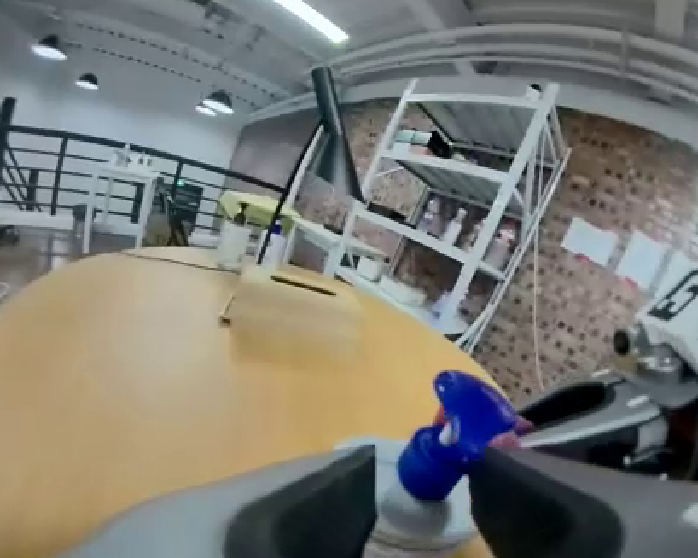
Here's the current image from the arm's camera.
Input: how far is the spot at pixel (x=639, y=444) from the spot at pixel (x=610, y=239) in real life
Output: 156.9 cm.
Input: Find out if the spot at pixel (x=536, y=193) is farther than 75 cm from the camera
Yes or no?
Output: Yes.
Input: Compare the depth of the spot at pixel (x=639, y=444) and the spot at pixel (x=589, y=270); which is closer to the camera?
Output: The spot at pixel (x=639, y=444).
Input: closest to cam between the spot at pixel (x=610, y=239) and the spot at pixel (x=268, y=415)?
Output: The spot at pixel (x=268, y=415).
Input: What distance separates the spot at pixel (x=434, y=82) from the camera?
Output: 209.5 cm.
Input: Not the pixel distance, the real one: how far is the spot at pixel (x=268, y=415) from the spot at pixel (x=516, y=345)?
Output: 150.6 cm.
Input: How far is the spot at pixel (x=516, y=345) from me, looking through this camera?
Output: 128.8 cm.
